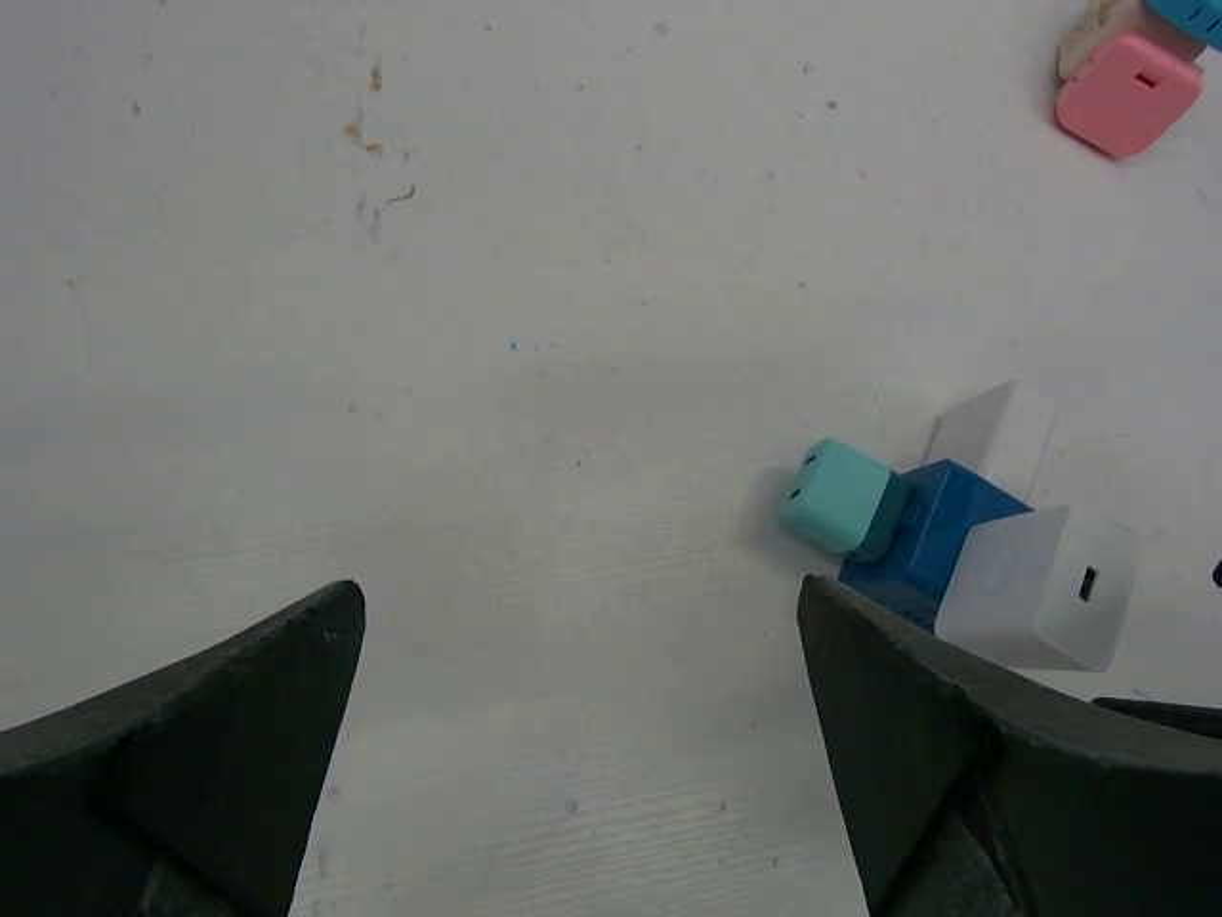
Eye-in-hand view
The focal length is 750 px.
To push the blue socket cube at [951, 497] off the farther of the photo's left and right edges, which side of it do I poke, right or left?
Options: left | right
right
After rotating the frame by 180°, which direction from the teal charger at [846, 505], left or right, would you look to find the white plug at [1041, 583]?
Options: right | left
left
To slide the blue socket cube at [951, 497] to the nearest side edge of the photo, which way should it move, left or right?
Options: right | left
right
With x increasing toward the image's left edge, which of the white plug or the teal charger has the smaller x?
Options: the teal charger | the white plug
the white plug
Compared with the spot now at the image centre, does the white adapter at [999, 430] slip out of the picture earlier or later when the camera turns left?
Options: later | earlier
earlier
